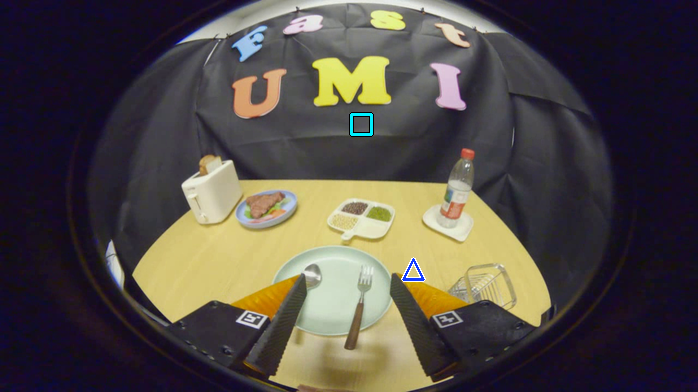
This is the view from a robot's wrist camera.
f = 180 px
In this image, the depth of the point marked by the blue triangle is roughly 29.9 cm.
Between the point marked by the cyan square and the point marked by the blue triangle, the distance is 70.0 cm.
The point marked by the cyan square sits 73.2 cm from the camera.
